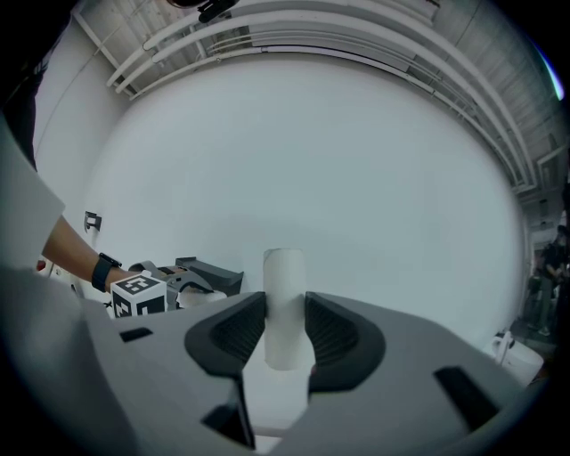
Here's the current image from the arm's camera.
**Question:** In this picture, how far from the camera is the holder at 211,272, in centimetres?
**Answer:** 28.5

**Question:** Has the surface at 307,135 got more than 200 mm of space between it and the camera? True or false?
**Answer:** True

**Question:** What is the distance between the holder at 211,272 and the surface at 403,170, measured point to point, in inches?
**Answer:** 27.7

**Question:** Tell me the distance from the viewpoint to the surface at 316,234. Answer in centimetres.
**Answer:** 36.8

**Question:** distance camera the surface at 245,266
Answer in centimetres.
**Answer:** 36.4

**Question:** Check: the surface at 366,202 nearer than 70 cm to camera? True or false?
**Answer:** True

